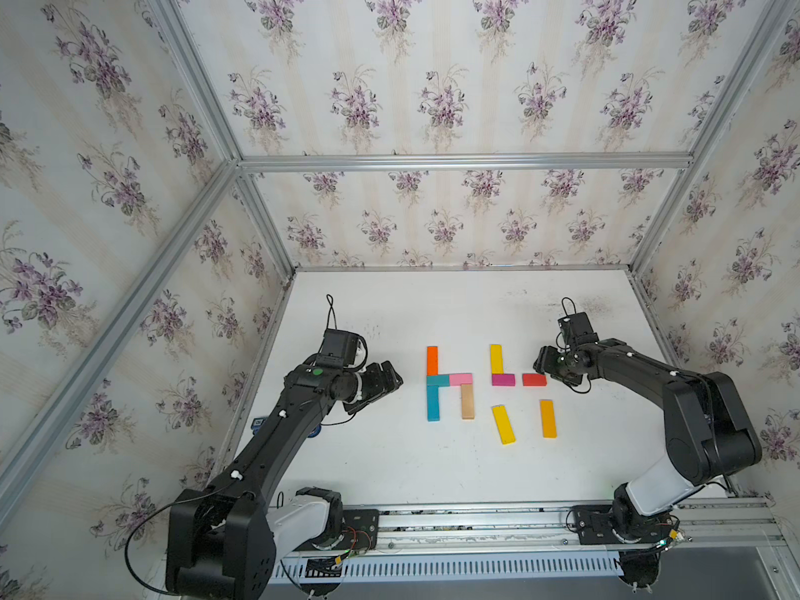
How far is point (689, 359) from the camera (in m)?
1.031
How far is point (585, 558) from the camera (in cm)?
72.2
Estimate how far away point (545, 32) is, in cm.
78.5
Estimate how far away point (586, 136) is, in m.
0.951
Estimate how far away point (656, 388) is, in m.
0.534
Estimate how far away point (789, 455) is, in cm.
73.9
